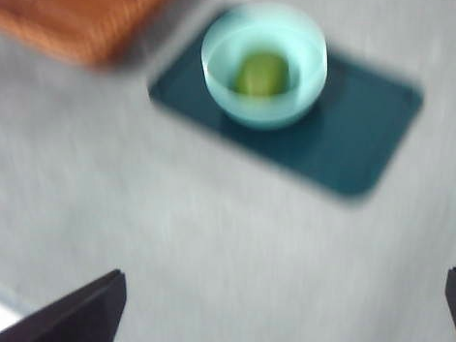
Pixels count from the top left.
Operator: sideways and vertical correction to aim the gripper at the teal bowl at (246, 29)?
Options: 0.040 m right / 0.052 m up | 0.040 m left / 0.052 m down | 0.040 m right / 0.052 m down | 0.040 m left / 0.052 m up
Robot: 0.040 m left / 0.052 m up
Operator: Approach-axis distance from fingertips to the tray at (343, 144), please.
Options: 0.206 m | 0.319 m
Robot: 0.319 m
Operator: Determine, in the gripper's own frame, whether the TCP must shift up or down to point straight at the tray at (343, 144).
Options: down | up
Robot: down
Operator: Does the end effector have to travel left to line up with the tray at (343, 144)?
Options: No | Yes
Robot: No
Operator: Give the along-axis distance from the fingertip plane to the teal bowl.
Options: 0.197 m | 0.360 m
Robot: 0.360 m
